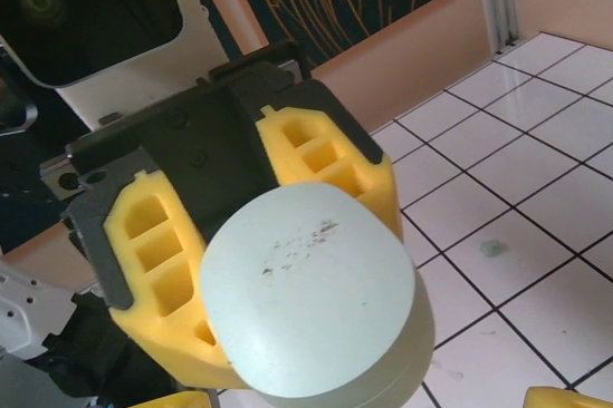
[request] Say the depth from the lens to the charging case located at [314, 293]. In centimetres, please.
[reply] 8.1 centimetres
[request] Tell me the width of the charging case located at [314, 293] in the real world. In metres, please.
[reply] 0.038 metres
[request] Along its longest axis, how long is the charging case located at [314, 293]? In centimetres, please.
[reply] 5.7 centimetres
